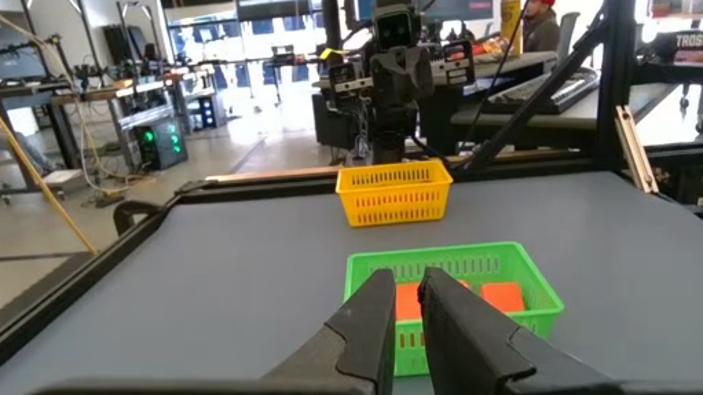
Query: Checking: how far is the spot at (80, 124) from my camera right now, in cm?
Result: about 393.6 cm
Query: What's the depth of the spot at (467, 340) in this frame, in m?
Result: about 0.069 m
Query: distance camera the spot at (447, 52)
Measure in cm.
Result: about 56.9 cm
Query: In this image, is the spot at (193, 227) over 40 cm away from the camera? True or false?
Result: true
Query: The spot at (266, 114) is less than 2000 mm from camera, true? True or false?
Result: false
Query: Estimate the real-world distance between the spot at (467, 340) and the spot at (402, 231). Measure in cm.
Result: about 51.4 cm
